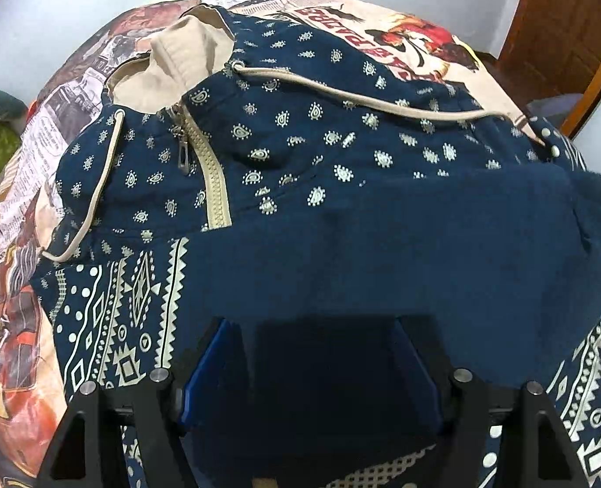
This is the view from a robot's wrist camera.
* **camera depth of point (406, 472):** 8.4 cm
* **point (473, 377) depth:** 6.3 cm
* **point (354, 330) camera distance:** 11.6 cm
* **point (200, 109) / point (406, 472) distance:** 21.9 cm
